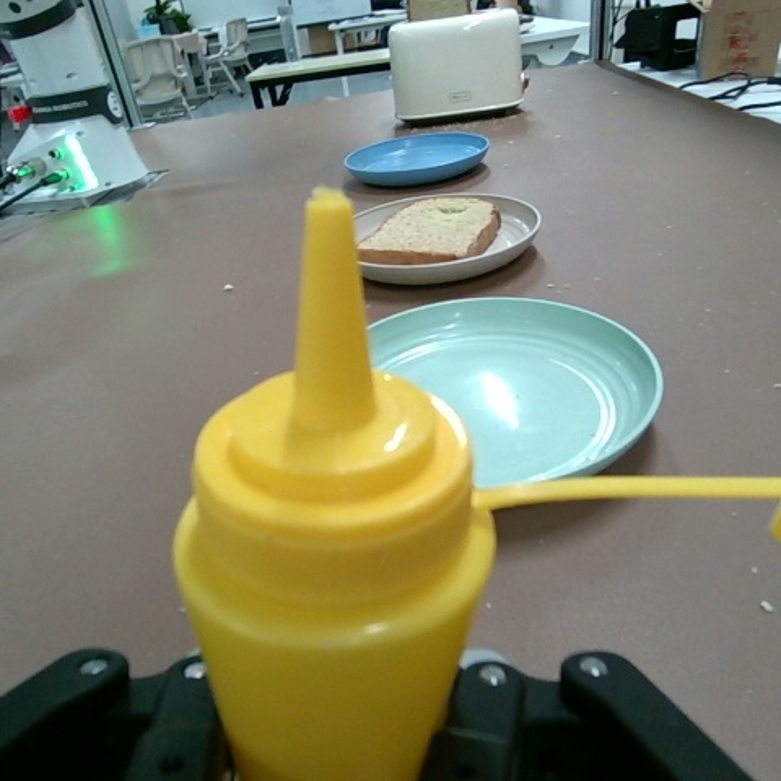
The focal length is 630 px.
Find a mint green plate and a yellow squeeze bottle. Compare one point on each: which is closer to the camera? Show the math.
Mint green plate: at (550, 386), depth ≈ 37.8 cm
Yellow squeeze bottle: at (334, 544), depth ≈ 7.3 cm
Compare the depths: 7.3 < 37.8
Answer: yellow squeeze bottle
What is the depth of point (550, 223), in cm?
63.2
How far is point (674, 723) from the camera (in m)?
0.101
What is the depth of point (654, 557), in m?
0.271
